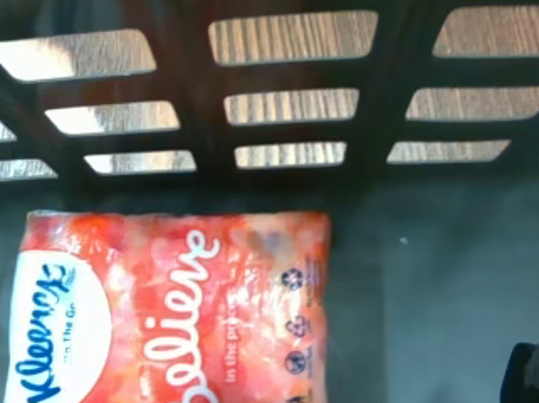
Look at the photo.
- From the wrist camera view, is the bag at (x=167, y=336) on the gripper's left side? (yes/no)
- yes
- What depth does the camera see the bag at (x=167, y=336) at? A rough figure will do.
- 12 cm
